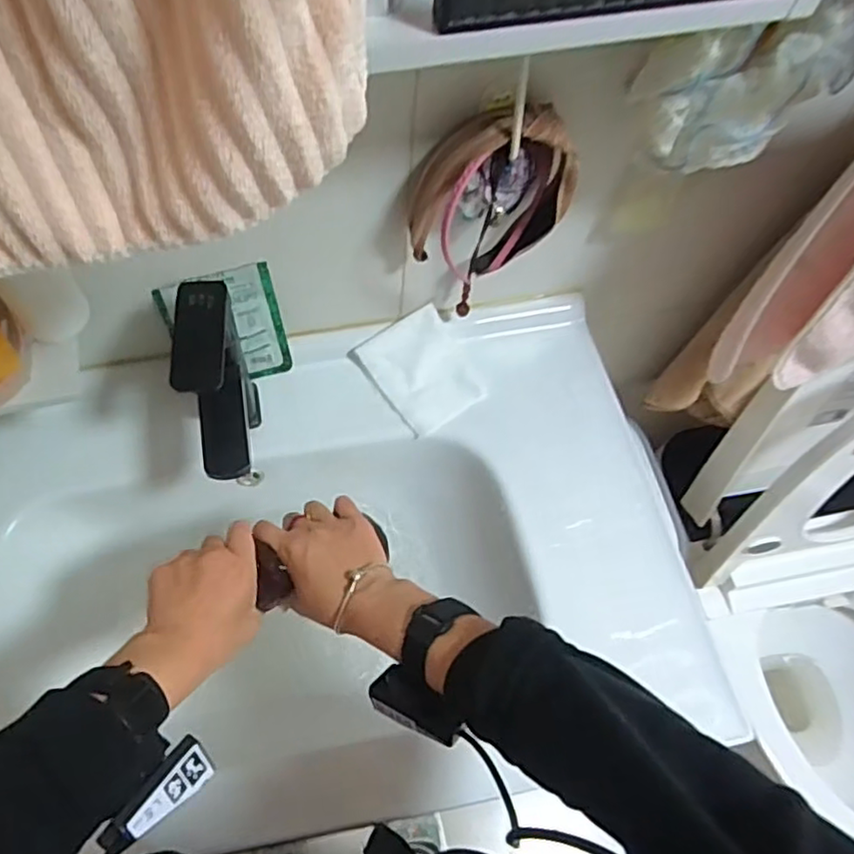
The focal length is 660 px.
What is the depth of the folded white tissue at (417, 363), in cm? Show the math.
Opposite edges: (386, 327), (450, 422)
Physical size ≈ 12.2 cm
Apparent size = √((450 − 386)² + (422 − 327)²) = 115 px
Distance from the camera = focal length × physical size / apparent size = 660 × 12.2 / 115 = 70.0 cm
